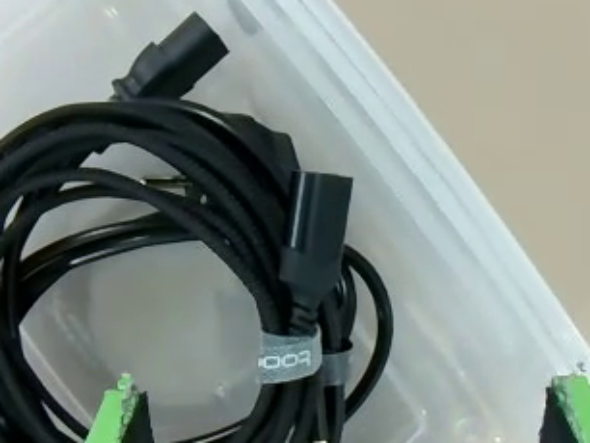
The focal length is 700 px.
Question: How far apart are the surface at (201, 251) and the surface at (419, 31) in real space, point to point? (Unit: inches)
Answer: roughly 5.0 inches

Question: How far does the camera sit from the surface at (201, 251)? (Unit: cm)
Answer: Close to 28.1 centimetres.

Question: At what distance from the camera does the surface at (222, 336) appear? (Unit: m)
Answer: It's about 0.280 metres away.

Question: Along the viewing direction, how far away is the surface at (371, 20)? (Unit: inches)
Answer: It's roughly 11.0 inches from the lens.

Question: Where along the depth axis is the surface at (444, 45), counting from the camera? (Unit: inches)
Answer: Depth: 11.0 inches.

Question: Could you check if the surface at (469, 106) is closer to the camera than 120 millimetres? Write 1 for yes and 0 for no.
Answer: 0

